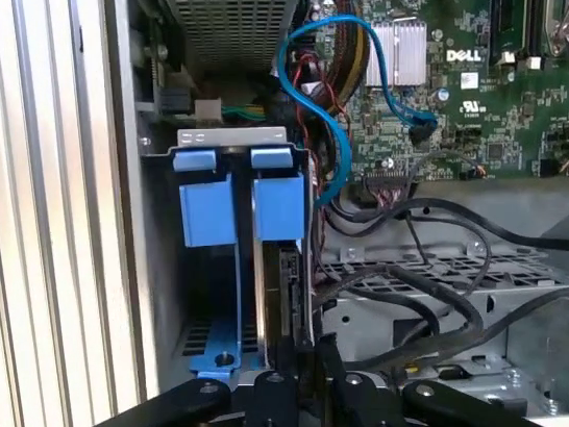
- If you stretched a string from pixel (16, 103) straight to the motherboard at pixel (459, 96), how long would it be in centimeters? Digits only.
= 33.2
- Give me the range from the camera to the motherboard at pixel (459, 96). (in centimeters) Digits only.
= 31.7
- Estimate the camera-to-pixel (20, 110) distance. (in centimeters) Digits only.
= 30.2
